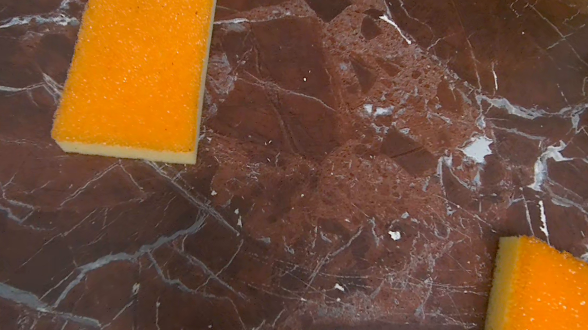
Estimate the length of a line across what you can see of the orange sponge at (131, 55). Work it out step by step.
Actual size ≈ 6.9 cm
Endpoints: (75, 49), (207, 65)
Apparent size = √((207 − 75)² + (65 − 49)²) = 133 px
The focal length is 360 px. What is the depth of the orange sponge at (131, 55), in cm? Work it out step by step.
Depth = focal length × actual size / apparent size = 360 × 6.9 / 133 = 18.7 cm
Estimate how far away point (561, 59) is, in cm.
24.9
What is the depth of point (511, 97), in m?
0.23
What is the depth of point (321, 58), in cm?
22.8
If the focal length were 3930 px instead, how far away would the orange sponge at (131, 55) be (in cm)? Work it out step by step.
Depth = focal length × actual size / apparent size = 3930 × 6.9 / 133 = 203.9 cm
